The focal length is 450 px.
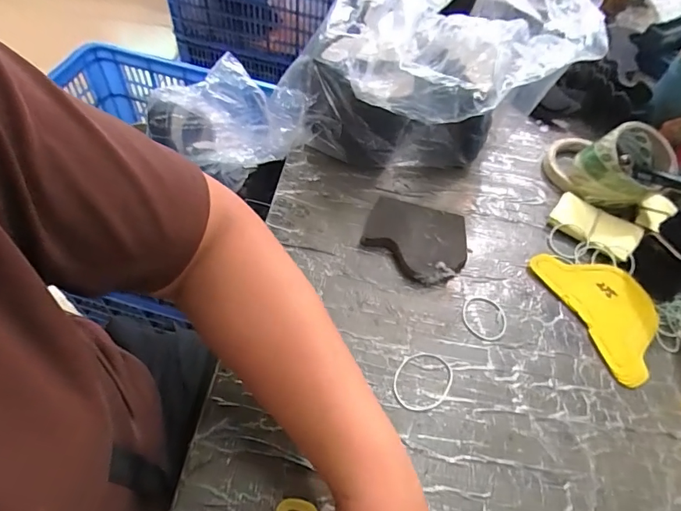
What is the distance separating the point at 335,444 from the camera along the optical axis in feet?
0.86

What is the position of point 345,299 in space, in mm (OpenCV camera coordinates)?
(5, 44, 444)

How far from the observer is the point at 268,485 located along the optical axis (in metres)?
0.34

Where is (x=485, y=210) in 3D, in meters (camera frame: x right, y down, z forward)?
(0.171, -0.053, 0.526)

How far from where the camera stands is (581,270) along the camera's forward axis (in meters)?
0.48

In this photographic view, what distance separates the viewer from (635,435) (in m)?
0.39

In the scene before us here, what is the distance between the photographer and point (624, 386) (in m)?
0.42

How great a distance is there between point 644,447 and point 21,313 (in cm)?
47.1

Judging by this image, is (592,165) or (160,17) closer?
(592,165)

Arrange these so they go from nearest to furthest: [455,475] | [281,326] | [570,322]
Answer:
[281,326], [455,475], [570,322]

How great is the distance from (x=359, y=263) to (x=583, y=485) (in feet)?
0.90

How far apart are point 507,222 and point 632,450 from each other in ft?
0.84

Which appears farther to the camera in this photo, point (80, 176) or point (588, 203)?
point (588, 203)

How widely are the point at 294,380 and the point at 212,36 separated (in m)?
1.41

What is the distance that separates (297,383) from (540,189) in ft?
1.39

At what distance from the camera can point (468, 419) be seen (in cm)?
38.7

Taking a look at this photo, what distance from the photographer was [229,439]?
354 mm

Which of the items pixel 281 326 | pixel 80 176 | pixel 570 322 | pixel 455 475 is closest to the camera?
pixel 80 176

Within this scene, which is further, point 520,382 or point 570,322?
point 570,322

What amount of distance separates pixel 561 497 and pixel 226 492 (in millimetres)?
266

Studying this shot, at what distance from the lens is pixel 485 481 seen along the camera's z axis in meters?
0.36

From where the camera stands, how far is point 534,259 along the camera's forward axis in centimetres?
48.3

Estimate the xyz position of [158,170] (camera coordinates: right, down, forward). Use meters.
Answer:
(-0.110, -0.051, 0.269)
